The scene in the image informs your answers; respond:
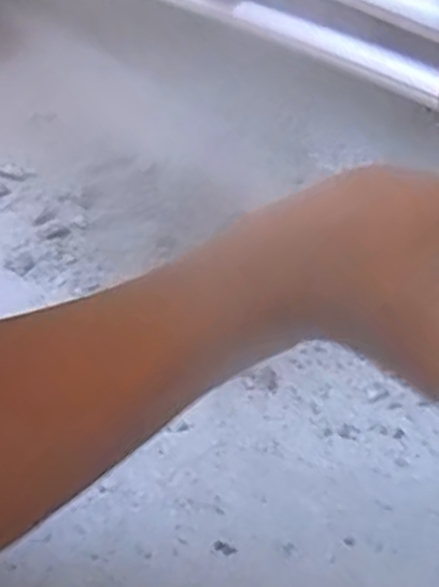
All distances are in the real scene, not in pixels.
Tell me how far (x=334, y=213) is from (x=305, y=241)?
1.5 centimetres

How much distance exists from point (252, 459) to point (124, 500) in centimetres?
7.7

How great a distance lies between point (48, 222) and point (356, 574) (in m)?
0.411

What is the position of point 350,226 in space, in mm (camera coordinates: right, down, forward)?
(46, -23, 286)

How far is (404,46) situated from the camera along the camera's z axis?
45.1cm

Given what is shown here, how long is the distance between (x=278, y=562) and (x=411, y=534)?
71 millimetres

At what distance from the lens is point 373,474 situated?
0.452 metres

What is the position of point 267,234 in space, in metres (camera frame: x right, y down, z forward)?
(0.018, -0.022, 0.302)

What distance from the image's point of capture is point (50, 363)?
1.035 feet

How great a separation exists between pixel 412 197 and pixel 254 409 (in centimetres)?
25.5

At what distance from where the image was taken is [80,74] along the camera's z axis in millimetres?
919

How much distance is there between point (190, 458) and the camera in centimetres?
47.9

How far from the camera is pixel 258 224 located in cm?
30.5

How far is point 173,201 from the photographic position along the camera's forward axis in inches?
26.92

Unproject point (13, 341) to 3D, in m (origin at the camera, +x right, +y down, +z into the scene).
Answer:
(-0.078, 0.019, 0.313)

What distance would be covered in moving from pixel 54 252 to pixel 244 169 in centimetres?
16.6

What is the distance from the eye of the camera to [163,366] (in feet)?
1.038

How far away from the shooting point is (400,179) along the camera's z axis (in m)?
0.278
